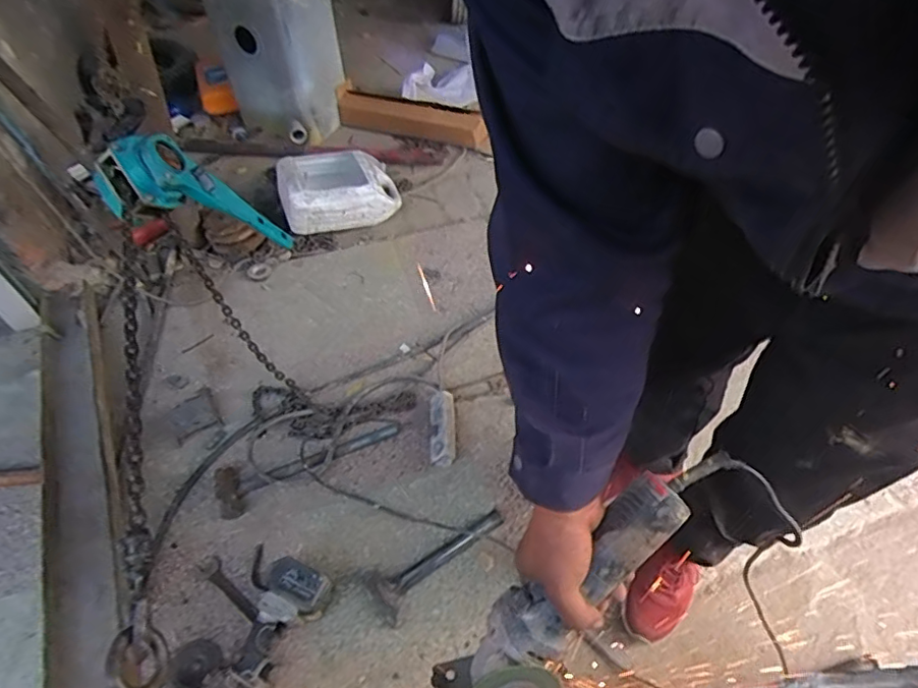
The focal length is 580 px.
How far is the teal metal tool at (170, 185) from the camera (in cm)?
101.1
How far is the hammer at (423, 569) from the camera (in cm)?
114.1
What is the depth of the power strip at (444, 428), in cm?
129.0
